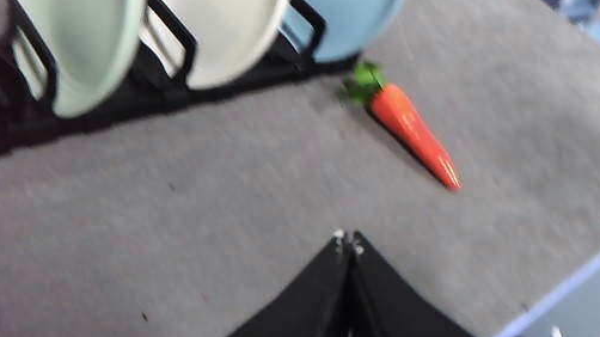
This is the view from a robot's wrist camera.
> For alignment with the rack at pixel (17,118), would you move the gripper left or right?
Hmm, left.
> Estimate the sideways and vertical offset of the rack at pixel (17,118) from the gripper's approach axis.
To line the gripper up with the rack at pixel (17,118) in its own frame, it should move 26.8 centimetres to the left and 6.7 centimetres down.
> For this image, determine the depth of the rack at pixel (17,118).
The rack at pixel (17,118) sits about 44.3 centimetres away.
